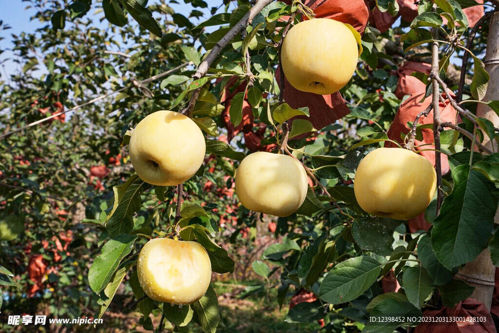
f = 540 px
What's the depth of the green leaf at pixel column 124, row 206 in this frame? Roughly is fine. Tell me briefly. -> The distance between the lens and the green leaf at pixel column 124, row 206 is 64cm.
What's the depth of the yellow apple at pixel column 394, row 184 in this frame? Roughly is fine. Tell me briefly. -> The distance between the lens and the yellow apple at pixel column 394, row 184 is 51cm.
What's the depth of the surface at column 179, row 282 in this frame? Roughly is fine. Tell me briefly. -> The distance between the lens and the surface at column 179, row 282 is 53cm.
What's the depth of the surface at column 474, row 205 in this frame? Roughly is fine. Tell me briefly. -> The distance between the lens and the surface at column 474, row 205 is 48cm.
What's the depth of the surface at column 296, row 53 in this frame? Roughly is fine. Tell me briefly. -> The distance between the lens and the surface at column 296, row 53 is 53cm.
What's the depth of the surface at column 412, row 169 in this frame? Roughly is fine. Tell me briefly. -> The distance between the lens and the surface at column 412, row 169 is 51cm.
